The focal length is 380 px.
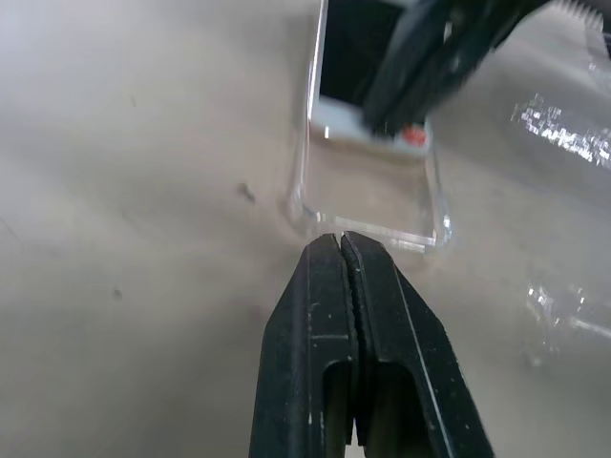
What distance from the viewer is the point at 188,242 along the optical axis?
0.109 metres

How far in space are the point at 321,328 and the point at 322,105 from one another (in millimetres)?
113

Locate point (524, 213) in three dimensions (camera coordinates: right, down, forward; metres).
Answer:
(0.092, -0.007, 0.157)

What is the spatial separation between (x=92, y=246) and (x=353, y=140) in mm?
98

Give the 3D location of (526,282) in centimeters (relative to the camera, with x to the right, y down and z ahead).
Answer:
(8.0, 1.9, 13.6)

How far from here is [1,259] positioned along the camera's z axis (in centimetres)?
9.5

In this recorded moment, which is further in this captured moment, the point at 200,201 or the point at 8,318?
the point at 200,201

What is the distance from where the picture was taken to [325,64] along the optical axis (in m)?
0.166

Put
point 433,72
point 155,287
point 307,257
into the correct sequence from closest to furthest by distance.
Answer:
point 307,257 → point 155,287 → point 433,72

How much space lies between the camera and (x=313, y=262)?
0.074 m

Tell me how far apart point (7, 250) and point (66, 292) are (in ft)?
0.066

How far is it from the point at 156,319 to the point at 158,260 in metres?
0.017

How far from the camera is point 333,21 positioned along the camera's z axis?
0.599ft

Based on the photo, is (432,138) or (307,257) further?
(432,138)

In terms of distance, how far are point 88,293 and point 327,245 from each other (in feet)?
0.210

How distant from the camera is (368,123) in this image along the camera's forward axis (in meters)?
0.148

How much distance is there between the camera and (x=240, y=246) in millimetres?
112

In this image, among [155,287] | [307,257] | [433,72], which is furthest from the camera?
[433,72]

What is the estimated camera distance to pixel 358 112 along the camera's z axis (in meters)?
0.154

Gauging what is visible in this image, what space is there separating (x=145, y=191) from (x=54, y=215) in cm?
2.5

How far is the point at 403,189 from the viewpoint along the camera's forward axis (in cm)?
14.5

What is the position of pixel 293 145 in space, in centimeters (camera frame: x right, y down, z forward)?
(-0.5, -3.2, 14.2)

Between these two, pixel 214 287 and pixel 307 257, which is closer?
pixel 307 257
